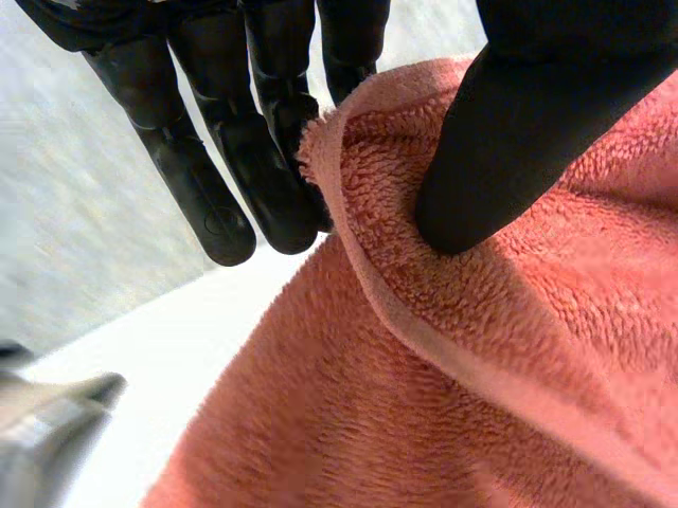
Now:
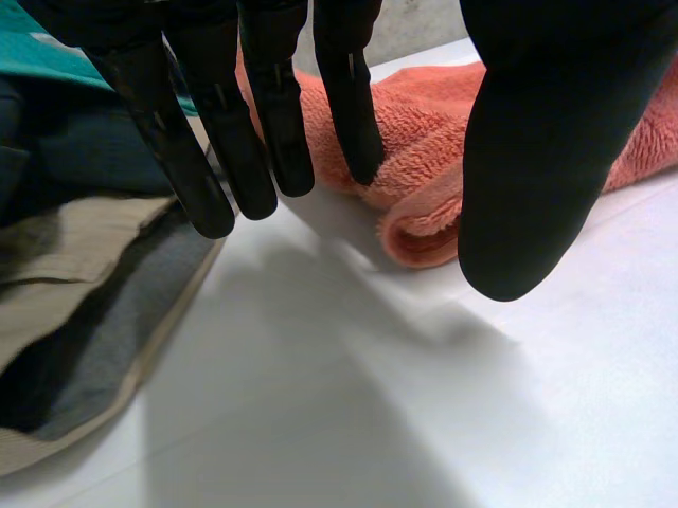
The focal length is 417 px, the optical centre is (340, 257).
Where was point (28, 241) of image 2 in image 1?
out of view
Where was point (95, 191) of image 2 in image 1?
out of view
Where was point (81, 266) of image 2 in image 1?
out of view
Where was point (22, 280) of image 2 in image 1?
out of view
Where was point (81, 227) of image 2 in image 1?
out of view
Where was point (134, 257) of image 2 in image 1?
out of view
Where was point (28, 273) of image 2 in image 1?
out of view
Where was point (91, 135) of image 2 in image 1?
out of view
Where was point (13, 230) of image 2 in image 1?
out of view
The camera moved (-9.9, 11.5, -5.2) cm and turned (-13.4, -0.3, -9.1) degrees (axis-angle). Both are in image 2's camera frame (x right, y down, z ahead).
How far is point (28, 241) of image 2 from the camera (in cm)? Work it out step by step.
Same point in image 1: out of view, so can't triangulate
Estimated depth ≈ 16.6 cm
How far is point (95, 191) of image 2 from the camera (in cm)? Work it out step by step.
Same point in image 1: out of view, so can't triangulate
Estimated depth ≈ 19.5 cm
